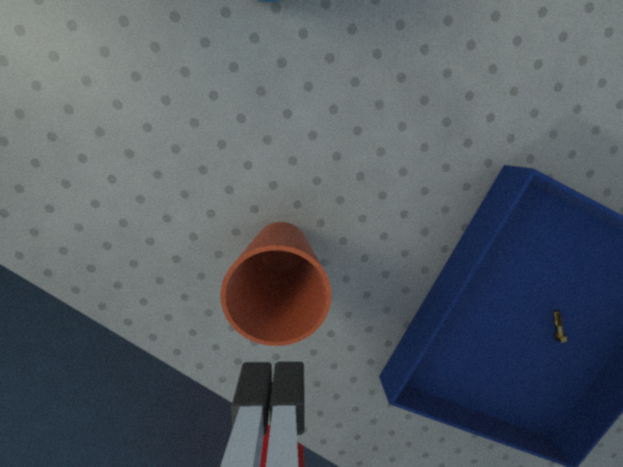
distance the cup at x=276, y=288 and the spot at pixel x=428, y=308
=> 14.3 centimeters.
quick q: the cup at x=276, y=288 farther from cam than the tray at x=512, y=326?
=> No.
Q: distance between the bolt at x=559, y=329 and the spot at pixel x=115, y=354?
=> 78.9 centimeters.
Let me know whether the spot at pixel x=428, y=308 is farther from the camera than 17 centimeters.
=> Yes.
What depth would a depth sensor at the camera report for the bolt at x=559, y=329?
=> 32.9 centimeters.
